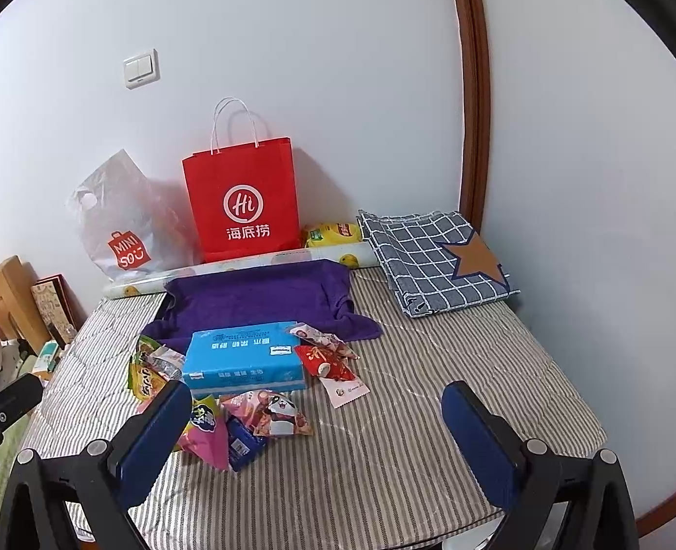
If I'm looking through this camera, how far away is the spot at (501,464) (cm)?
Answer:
around 6.2 cm
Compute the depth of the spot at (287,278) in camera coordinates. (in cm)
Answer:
around 60.7 cm
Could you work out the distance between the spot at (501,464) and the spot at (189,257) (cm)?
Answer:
around 70.9 cm
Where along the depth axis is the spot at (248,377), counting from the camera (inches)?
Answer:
around 13.6 in
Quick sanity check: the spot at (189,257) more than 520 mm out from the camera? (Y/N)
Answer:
Y
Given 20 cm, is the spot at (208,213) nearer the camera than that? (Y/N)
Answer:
N
